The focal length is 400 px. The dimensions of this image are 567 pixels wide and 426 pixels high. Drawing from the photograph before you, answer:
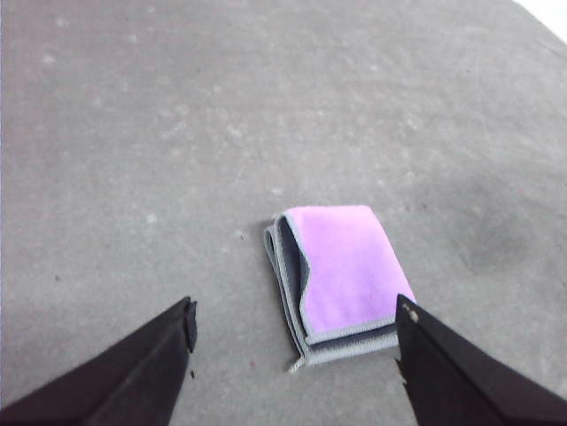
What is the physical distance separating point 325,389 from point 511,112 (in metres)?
0.55

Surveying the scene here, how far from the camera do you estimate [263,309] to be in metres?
0.33

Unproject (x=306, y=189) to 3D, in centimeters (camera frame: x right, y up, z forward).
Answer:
(1.3, 2.4, 42.7)

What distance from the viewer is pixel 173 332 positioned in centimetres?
10.1

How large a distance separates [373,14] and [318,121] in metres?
0.34

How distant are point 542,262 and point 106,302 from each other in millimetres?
450

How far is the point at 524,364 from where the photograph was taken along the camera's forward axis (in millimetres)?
371

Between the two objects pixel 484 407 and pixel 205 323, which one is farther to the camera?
pixel 205 323

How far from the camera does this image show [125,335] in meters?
0.29

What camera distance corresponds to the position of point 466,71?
68.9 centimetres

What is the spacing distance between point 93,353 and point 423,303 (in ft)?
0.92

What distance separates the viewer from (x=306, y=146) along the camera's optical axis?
1.533 ft

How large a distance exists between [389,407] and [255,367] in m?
0.11

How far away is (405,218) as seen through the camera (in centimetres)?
43.9

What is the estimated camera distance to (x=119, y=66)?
0.46 m

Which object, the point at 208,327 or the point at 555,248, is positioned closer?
the point at 208,327

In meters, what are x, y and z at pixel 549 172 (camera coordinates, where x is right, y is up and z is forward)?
(0.362, 0.056, 0.574)

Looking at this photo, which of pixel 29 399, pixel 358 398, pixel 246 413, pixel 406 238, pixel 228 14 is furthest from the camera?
pixel 228 14

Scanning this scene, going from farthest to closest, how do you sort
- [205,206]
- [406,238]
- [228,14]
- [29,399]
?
1. [228,14]
2. [406,238]
3. [205,206]
4. [29,399]

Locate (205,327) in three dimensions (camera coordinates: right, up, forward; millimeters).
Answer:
(-69, -89, 312)

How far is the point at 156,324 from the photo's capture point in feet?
0.34

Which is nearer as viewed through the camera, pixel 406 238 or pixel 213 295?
pixel 213 295

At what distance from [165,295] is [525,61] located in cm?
80.4
